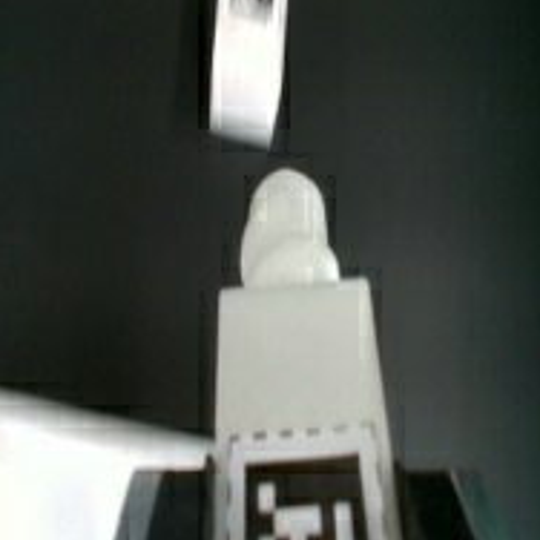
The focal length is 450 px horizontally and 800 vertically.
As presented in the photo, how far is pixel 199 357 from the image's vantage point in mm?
204

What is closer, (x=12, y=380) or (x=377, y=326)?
(x=12, y=380)

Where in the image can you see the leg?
(303, 334)

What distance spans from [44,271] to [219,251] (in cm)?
7.6

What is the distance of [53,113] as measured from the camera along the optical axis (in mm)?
210

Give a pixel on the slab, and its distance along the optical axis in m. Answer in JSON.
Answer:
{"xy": [10, 478], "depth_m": 0.182}

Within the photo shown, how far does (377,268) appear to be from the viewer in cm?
22.5

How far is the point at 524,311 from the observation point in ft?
0.772

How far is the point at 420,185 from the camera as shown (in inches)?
9.29

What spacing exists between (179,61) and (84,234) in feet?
0.214

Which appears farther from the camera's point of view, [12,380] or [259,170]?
[259,170]

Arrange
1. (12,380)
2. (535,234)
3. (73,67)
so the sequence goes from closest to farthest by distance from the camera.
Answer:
(12,380), (73,67), (535,234)

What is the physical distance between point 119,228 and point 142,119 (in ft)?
0.106

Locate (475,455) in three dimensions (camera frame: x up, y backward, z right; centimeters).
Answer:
(-5.0, -21.9, 9.9)

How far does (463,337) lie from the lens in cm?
22.7

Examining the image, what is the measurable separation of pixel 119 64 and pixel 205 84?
0.041m

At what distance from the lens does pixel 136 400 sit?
19.6 centimetres

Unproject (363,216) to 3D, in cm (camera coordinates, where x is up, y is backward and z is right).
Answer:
(1.5, -22.8, 4.7)

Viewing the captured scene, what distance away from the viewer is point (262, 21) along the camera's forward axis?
0.657 feet
